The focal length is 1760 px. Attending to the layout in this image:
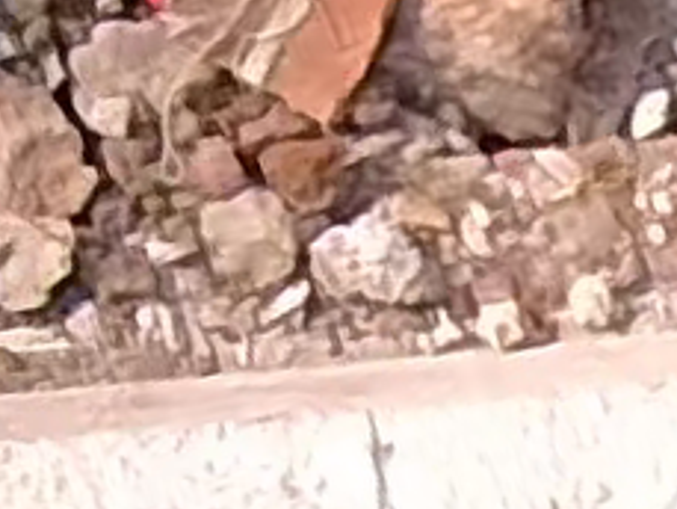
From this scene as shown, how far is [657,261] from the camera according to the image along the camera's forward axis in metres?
0.772

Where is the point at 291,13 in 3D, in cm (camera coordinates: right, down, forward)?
(-2.0, -9.9, 73.0)

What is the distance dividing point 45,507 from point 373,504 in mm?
112

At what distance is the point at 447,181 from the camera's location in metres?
0.772

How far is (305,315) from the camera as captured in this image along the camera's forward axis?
761 millimetres

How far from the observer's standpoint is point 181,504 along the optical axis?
599 millimetres

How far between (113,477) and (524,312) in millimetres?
236

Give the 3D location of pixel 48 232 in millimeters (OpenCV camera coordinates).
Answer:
(-120, -9, 726)

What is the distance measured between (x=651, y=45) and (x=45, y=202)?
0.931ft

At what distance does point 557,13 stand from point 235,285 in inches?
6.88

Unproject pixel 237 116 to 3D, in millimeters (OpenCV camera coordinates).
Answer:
(-43, -58, 752)

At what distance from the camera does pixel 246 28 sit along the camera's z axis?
0.730 metres

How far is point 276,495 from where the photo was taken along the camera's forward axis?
0.598 m

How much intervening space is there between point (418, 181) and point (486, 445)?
19.3 centimetres

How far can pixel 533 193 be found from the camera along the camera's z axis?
773 millimetres

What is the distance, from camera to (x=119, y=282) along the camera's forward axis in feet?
2.446

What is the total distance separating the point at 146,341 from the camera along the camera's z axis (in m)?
0.754
